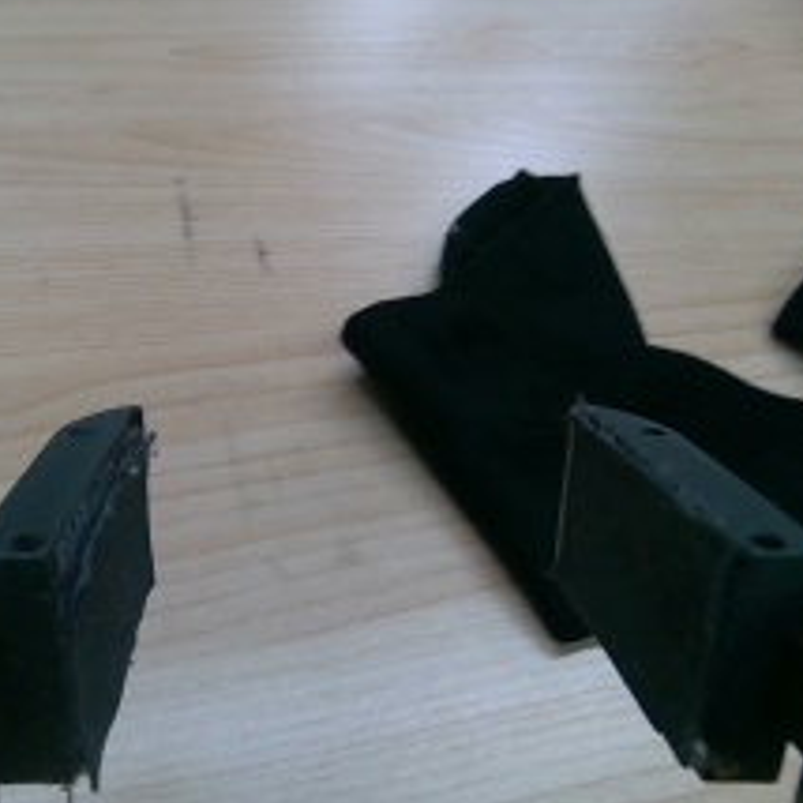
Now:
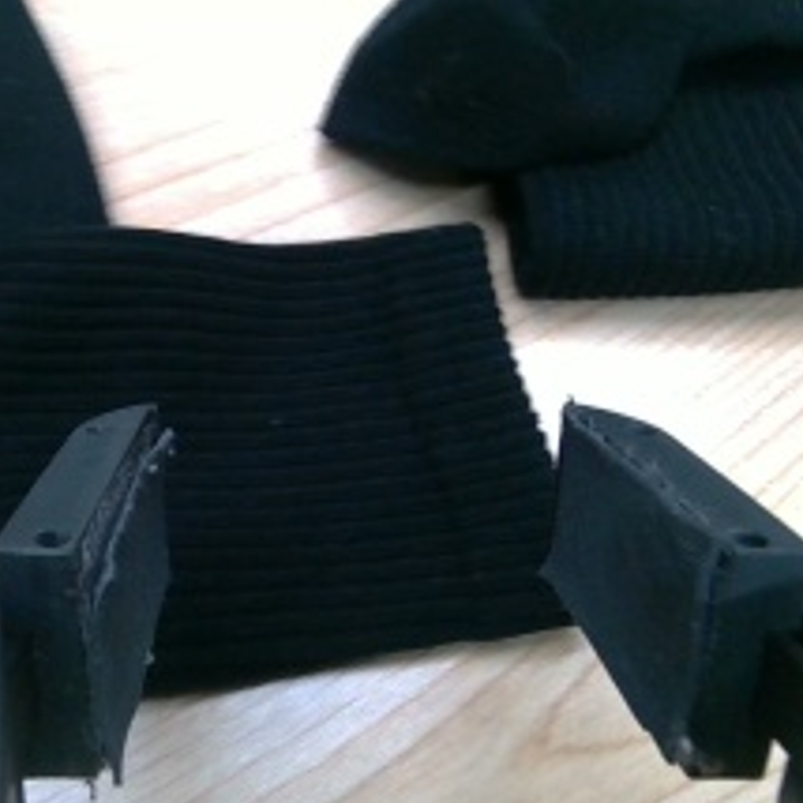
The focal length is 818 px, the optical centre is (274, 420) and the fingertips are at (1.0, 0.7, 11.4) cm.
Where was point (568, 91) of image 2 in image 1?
out of view
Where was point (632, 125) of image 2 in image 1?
out of view
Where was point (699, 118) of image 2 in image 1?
out of view
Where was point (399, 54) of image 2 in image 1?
out of view
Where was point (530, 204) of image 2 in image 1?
out of view
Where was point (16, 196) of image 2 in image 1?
[594, 320]
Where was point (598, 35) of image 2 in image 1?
out of view
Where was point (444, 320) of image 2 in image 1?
out of view
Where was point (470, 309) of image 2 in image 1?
out of view
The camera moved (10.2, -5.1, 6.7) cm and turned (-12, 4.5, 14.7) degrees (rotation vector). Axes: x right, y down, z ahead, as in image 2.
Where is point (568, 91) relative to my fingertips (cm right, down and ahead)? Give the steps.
Same point in image 1: out of view, so can't triangulate
Depth ≈ 14.8 cm
Right of the camera = (x - centre x) × depth / focal length = (568 - 274) × 14.8 / 818 = 5.3 cm
Down from the camera = (y - centre y) × depth / focal length = (91 - 420) × 14.8 / 818 = -6.0 cm
Offset = (right, down, depth) - fingertips = (5.3, -6.0, 14.8) - (1.0, 0.7, 11.4) = (4.3, -6.7, 3.4) cm
Between the fingers? no
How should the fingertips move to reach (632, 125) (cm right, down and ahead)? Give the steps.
Same point in image 1: out of view, so can't triangulate
Depth ≈ 15.0 cm
Right of the camera = (x - centre x) × depth / focal length = (632 - 274) × 15.0 / 818 = 6.6 cm
Down from the camera = (y - centre y) × depth / focal length = (125 - 420) × 15.0 / 818 = -5.4 cm
Offset = (right, down, depth) - fingertips = (6.6, -5.4, 15.0) - (1.0, 0.7, 11.4) = (5.6, -6.1, 3.6) cm
Between the fingers? no
